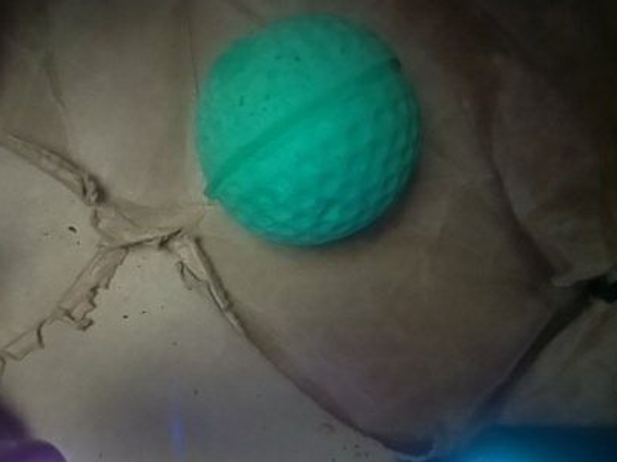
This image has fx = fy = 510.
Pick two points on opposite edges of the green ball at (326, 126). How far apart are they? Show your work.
Real span ≈ 4.0 cm
Edges: (199, 153), (418, 108)
Span in pixels = √((418 − 199)² + (153 − 108)²) = 224 px
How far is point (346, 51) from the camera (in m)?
0.083
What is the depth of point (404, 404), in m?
0.111
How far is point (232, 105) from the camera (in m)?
0.085
